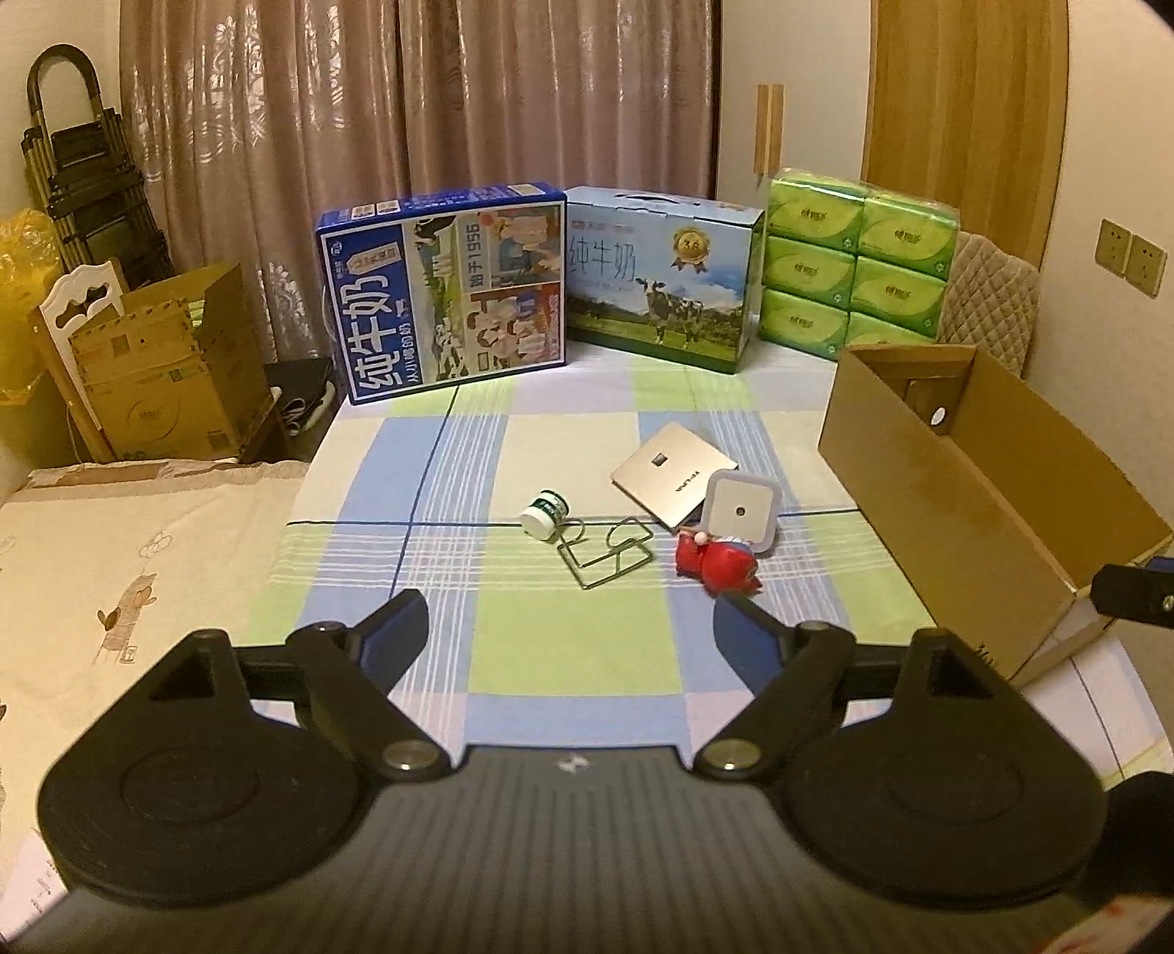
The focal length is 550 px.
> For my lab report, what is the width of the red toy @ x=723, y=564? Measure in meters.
About 0.043 meters.
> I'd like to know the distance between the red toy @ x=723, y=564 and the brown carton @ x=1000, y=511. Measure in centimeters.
It comes to 21.1 centimeters.
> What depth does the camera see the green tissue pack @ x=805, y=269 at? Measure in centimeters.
It's about 66.3 centimeters away.
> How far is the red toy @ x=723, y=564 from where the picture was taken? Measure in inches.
The red toy @ x=723, y=564 sits about 15.4 inches away.
